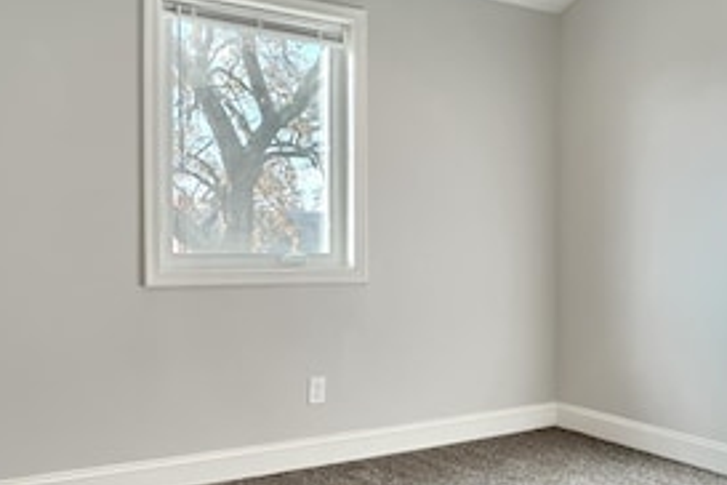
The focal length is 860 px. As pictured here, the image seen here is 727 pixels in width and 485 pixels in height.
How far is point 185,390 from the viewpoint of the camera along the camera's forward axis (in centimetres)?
372

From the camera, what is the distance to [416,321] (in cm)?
431

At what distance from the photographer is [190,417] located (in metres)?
3.73

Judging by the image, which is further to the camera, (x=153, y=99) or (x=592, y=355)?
(x=592, y=355)

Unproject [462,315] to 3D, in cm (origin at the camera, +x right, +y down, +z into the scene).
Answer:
(52, 38, 444)

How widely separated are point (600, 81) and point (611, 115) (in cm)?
21

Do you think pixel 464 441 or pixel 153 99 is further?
pixel 464 441

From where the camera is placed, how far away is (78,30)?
139 inches

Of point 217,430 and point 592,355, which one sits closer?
point 217,430

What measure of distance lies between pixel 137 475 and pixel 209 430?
34cm

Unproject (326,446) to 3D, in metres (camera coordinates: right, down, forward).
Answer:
(-0.16, 0.95, 4.03)

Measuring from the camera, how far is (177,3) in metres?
3.77

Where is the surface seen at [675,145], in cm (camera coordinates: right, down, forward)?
(150, -47, 398)

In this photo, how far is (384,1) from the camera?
13.9 ft

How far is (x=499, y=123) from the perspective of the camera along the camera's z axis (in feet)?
14.9

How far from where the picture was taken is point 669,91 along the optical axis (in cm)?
401

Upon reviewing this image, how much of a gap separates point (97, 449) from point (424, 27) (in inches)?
97.2

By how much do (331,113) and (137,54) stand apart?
3.08 feet

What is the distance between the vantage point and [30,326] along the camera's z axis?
3433 mm

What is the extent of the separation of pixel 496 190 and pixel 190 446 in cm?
201

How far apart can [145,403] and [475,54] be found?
2.36m
